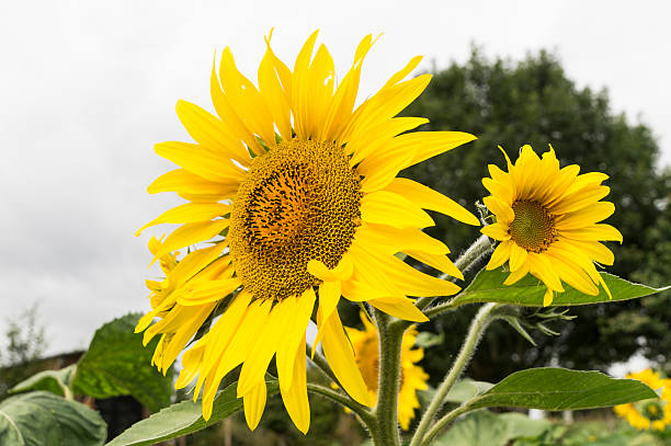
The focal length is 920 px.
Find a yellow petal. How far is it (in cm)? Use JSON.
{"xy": [302, 87], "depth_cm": 49.5}
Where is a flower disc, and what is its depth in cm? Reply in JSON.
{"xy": [293, 216], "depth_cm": 50.0}
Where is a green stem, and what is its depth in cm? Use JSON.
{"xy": [464, 262], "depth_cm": 50.5}
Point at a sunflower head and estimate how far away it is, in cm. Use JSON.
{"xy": [292, 223], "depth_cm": 49.8}
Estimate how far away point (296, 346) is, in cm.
44.5
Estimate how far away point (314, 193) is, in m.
0.495
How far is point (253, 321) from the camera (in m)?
0.485
